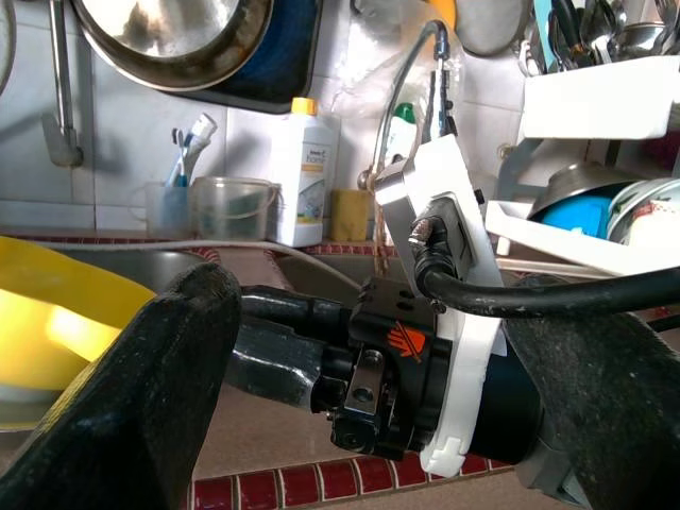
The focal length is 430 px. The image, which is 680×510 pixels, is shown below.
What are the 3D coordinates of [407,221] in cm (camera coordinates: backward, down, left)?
(-12.7, -0.9, -1.9)

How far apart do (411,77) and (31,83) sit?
1.867 feet

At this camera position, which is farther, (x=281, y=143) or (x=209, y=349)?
(x=281, y=143)

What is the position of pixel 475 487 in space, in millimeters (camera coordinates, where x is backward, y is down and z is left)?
(-241, 135, -76)

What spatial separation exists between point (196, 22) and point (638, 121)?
0.606 meters

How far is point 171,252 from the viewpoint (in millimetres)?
620

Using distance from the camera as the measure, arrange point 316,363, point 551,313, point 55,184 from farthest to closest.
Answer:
point 55,184 > point 316,363 > point 551,313

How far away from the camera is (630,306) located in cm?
7.1

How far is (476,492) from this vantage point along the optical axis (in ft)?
0.797

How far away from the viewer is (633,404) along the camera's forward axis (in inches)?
2.49

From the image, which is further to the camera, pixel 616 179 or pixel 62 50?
pixel 616 179

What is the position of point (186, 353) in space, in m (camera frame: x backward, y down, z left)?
(-0.070, 0.017, 0.026)

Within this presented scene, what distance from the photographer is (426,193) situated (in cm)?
12.1

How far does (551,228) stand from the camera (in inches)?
25.99

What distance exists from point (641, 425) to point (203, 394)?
72mm

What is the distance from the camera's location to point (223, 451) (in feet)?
0.721

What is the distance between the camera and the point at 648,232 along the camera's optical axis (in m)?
0.548

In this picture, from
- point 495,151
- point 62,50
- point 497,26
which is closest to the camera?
point 62,50

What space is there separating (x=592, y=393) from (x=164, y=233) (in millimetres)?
654

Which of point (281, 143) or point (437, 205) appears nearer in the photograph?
point (437, 205)

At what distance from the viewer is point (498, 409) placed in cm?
14.3

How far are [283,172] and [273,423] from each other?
479 mm

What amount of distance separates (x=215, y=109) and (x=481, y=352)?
0.663m
